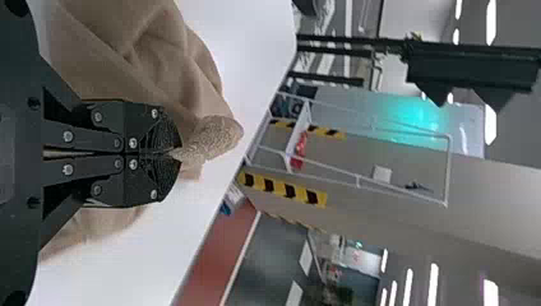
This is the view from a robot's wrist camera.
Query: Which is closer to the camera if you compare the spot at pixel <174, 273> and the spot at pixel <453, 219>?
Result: the spot at pixel <174, 273>
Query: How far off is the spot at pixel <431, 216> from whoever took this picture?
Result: 6.4 ft
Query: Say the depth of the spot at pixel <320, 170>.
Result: 7.5 ft
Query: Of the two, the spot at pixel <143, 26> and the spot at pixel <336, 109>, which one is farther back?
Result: the spot at pixel <336, 109>
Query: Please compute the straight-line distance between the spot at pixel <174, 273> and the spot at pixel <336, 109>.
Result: 7.1 ft
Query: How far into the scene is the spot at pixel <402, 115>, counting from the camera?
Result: 8.2 ft
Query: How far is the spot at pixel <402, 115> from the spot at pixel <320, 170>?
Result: 3.0 ft
